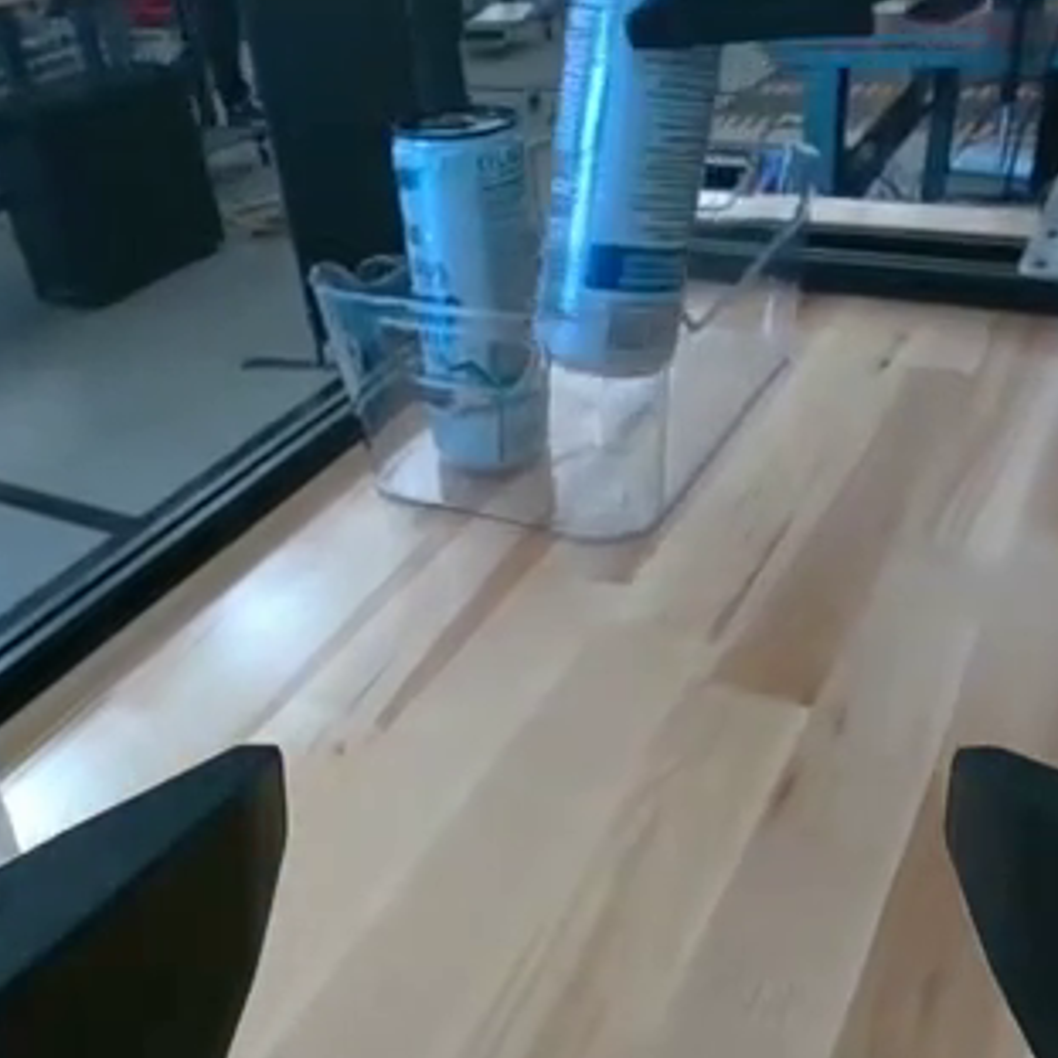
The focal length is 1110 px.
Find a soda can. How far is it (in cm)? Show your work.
Location: (634, 124)
Endpoints: (554, 173), (700, 190)
Size in pixels = √((700 - 554)² + (190 - 173)²) = 147 px
Physical size ≈ 5.3 cm
Depth = focal length × physical size / size in pixels = 1110 × 5.3 / 147 = 40.0 cm
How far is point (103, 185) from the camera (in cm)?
323.3
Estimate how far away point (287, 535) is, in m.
0.513
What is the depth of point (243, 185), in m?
3.957
